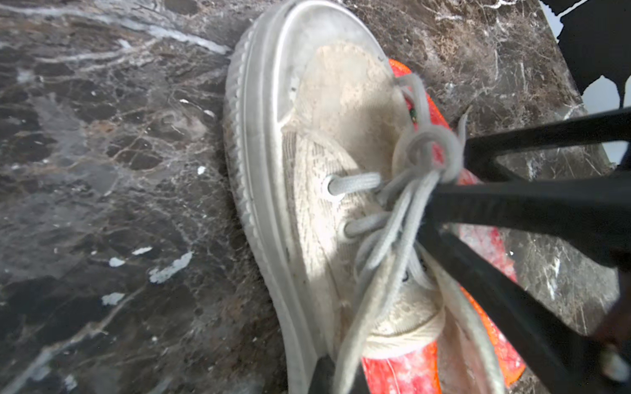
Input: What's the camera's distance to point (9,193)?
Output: 4.4 in from the camera.
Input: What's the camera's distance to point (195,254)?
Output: 5.2 in from the camera.
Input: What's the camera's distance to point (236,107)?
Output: 4.6 in from the camera.
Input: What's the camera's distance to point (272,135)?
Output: 4.2 in from the camera.
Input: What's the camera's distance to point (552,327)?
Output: 3.0 in from the camera.
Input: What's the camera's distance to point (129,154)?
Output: 5.2 in from the camera.
